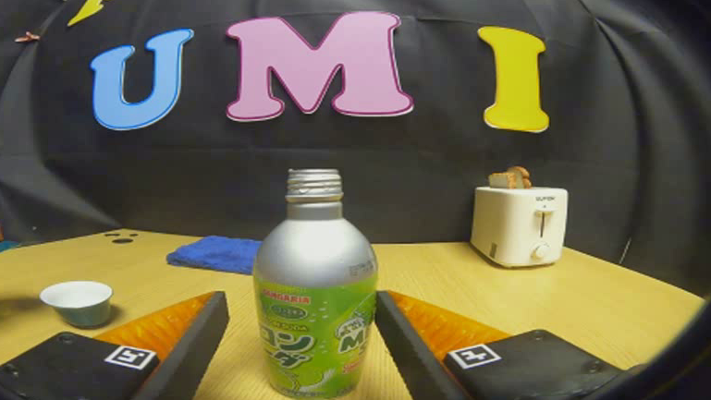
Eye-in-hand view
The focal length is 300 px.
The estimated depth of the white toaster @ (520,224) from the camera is 405 mm.
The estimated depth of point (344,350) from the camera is 138 mm.
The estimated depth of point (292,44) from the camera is 493 mm.
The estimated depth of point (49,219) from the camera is 420 mm.
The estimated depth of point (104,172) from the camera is 491 mm.
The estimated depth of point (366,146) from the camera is 550 mm.
